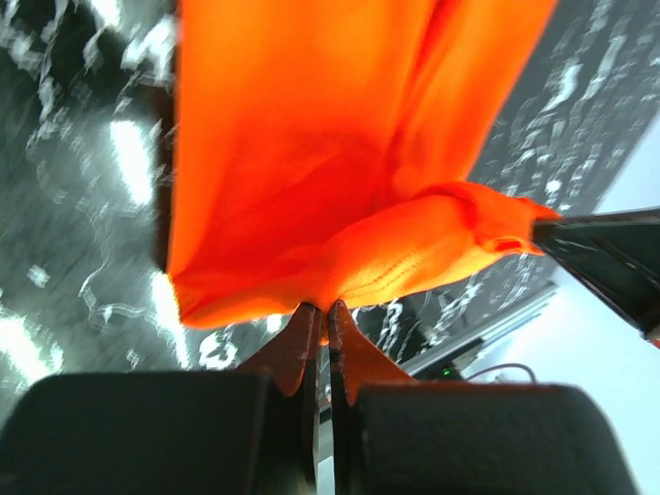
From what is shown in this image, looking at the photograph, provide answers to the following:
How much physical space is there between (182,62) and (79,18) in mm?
35

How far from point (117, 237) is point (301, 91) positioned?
11.2 cm

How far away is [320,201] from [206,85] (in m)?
0.09

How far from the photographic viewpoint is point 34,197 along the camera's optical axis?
15.9 cm

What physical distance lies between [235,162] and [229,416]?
0.17 m

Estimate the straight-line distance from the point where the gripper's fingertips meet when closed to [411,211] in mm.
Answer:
78

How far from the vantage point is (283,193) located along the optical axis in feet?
0.72

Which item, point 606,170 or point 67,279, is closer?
point 67,279

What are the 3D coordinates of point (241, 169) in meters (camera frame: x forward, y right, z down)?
(0.197, -0.044, -0.040)

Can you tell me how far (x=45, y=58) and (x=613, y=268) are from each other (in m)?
0.28

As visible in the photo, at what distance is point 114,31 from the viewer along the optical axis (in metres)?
0.14

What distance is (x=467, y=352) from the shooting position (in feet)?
2.06

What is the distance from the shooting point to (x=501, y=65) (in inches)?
10.18

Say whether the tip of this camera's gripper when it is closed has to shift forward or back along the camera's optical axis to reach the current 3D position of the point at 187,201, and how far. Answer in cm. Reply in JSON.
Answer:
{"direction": "forward", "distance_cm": 4.3}

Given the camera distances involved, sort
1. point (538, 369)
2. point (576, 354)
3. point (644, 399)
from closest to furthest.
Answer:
1. point (644, 399)
2. point (576, 354)
3. point (538, 369)

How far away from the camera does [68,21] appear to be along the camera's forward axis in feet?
0.43

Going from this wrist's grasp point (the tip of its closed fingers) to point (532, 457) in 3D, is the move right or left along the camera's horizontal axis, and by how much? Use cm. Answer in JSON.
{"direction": "right", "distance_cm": 1.7}

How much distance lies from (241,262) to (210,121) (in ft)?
0.26

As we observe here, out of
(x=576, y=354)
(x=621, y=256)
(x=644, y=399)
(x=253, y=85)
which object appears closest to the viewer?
(x=253, y=85)

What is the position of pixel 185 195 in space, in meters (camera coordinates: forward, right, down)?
(0.190, -0.069, -0.026)

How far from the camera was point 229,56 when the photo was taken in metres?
0.16

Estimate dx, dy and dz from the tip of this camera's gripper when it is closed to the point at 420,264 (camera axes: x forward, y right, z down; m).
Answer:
(0.042, 0.044, -0.013)

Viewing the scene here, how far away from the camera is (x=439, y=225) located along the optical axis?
0.20 m

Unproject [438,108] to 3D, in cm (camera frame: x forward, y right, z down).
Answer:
(24.6, 6.6, -8.7)

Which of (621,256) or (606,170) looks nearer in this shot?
(621,256)

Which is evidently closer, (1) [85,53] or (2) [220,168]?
(1) [85,53]

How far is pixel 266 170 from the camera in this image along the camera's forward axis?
20.6 centimetres
